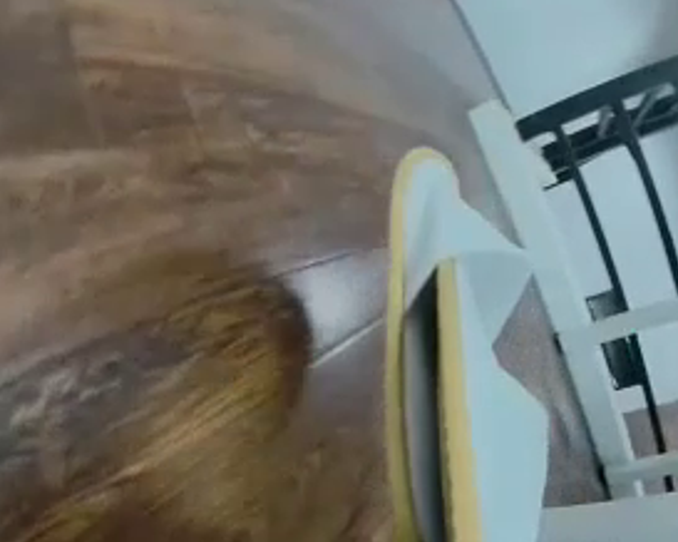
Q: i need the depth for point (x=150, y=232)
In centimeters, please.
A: 23.1 cm
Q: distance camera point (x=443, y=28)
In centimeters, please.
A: 140.9 cm
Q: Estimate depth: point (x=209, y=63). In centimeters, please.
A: 33.2 cm
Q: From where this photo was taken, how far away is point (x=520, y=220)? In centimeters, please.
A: 99.4 cm
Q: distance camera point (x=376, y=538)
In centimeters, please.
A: 22.4 cm
